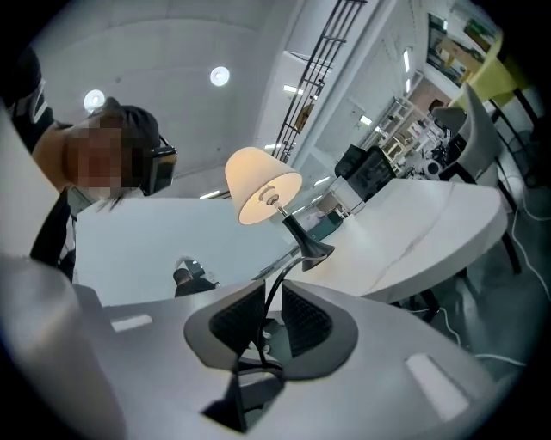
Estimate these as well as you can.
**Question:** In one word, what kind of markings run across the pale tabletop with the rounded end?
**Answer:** Veins

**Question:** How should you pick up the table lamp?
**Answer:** Grip it by its sturdy dark base or stem rather than the shade, and take care not to tug its cord.

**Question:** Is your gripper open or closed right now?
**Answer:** My gripper is open, with a gap between its two jaws.

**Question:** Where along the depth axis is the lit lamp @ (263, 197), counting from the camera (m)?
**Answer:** 0.36 m

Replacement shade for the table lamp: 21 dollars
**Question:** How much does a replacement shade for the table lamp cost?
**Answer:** 21 dollars

